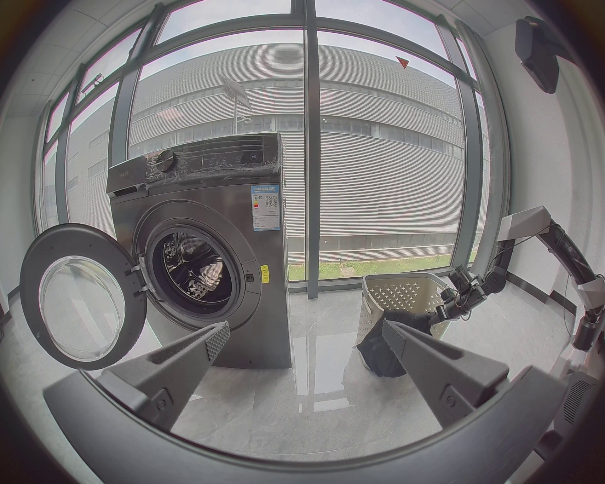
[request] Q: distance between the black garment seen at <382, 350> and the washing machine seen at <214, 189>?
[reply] 0.668 m
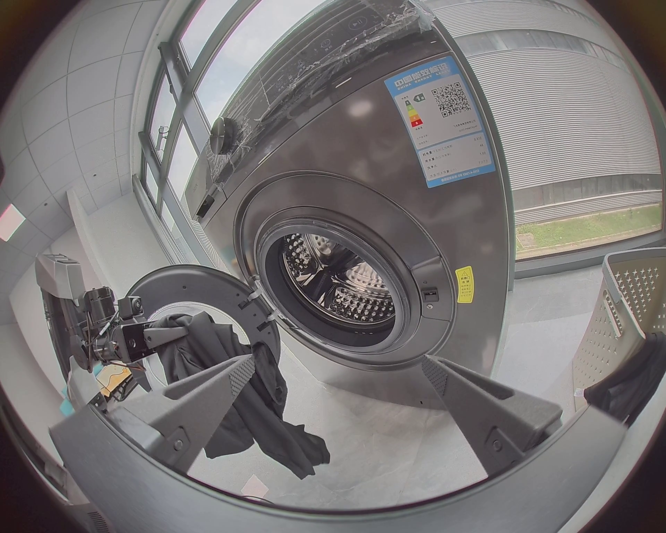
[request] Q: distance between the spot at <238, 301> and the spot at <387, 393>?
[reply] 0.484 m
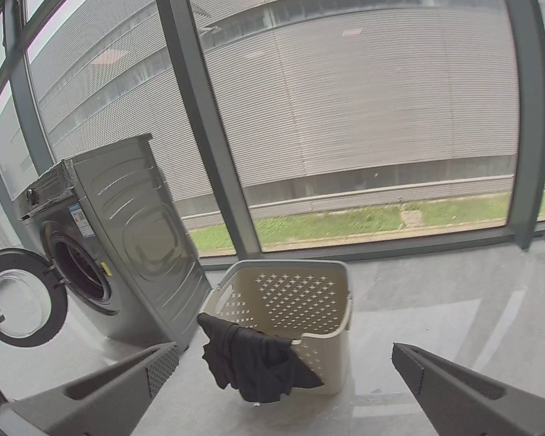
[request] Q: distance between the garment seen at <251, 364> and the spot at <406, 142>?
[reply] 1.021 m
